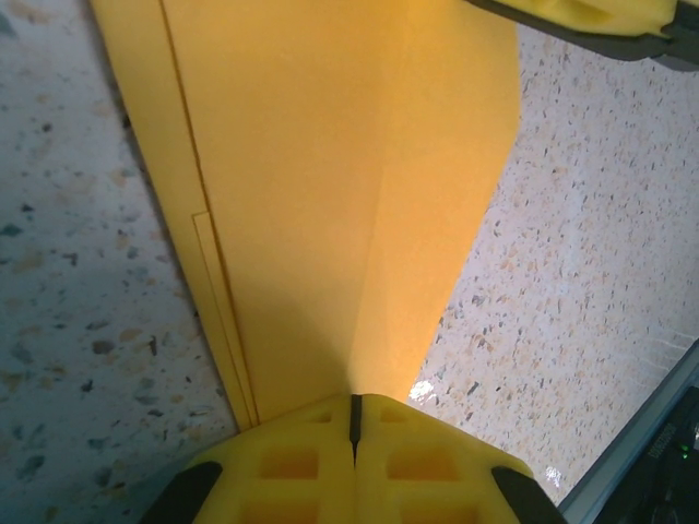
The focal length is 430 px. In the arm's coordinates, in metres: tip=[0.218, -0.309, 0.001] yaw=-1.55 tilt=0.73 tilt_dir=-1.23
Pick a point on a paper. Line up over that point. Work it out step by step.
Paper: pixel (328, 198)
Spot straight below the gripper: (348, 412)
Error right in the image ≈ -0.003 m
Error up in the image ≈ 0.048 m
Image right, in the arm's axes = (cos(yaw), sin(yaw)) = (cos(-1.55), sin(-1.55)) = (0.021, -1.000)
Image up, in the arm's axes = (-sin(yaw), cos(yaw)) = (1.000, 0.021)
Move = error right * image right + error up * image up = -0.003 * (0.021, -1.000) + 0.048 * (1.000, 0.021) = (0.048, 0.004) m
New position = tip + move = (0.218, -0.309) + (0.048, 0.004) = (0.266, -0.305) m
Distance to move = sqrt(0.048^2 + 0.004^2) = 0.048 m
Lined up already (within 0.02 m)? 0.048 >= 0.02, so no
